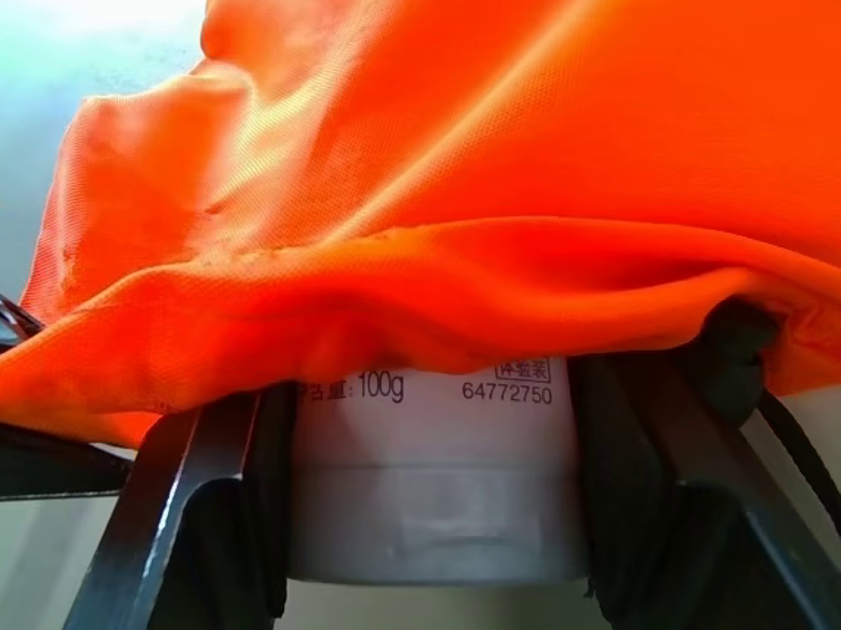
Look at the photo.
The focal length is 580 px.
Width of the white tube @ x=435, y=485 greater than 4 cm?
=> no
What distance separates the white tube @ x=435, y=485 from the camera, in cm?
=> 6.7 cm, roughly.
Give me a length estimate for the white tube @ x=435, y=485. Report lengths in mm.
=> I'd say 36 mm.
